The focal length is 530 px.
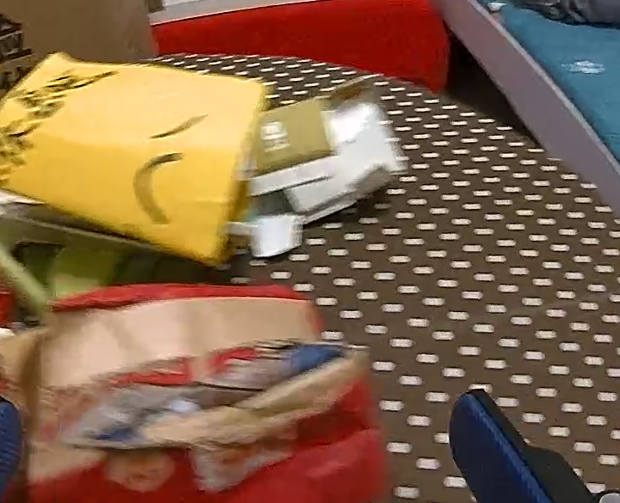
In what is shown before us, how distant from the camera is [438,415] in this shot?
17.8 centimetres

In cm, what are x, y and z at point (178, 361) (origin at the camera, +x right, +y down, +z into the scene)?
(-3.3, 2.8, 13.0)

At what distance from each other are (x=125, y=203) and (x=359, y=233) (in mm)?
112

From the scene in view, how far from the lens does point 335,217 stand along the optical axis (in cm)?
24.4

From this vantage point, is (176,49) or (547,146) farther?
(176,49)

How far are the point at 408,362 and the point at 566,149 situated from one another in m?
0.85

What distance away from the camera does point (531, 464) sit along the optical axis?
0.09 m

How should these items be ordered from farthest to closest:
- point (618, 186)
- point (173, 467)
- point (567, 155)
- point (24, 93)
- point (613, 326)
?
point (567, 155), point (618, 186), point (613, 326), point (24, 93), point (173, 467)

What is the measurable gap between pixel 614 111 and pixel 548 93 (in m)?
0.16

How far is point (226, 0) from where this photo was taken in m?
1.25

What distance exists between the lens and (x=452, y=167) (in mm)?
266

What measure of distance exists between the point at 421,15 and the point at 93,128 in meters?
1.33

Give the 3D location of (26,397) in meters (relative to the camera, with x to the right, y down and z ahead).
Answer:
(-0.071, 0.038, 0.117)

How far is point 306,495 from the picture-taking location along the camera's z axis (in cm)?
14.6

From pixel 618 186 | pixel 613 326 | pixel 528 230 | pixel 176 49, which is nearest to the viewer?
pixel 613 326

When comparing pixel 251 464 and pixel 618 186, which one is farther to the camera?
pixel 618 186

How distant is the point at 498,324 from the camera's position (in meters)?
0.20

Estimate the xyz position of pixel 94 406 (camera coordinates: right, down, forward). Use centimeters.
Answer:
(-5.2, 3.8, 11.8)

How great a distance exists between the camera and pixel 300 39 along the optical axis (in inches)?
51.47

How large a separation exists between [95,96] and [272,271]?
0.10 meters

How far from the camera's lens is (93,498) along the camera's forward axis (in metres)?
0.12

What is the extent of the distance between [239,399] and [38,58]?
3.211 feet

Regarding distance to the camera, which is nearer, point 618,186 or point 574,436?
point 574,436
